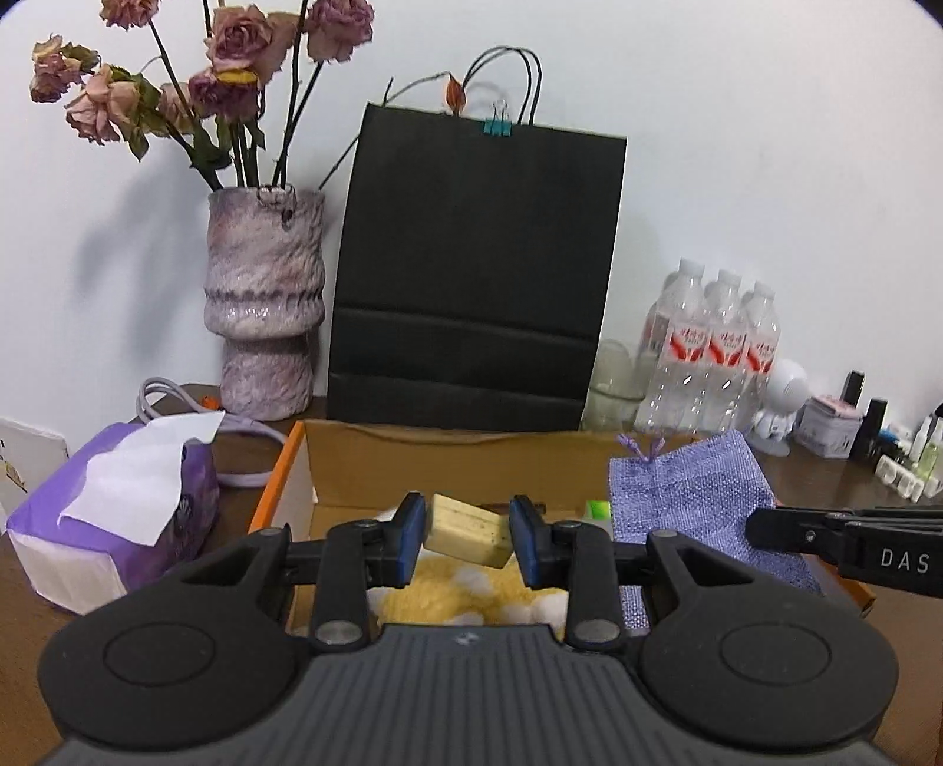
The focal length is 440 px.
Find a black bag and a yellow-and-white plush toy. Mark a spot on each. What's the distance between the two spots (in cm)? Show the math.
Black bag: pixel (476, 243), depth ≈ 38.9 cm
Yellow-and-white plush toy: pixel (449, 591), depth ≈ 18.5 cm
Offset in the image plane ≈ 22.9 cm
Depth offset = 38.9 − 18.5 = 20.4 cm
Total distance = √(offset in the image plane² + depth offset²) = √(22.9² + 20.4²) = 30.7 cm
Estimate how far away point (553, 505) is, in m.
0.353
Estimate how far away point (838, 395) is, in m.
0.585
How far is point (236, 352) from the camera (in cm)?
41.1
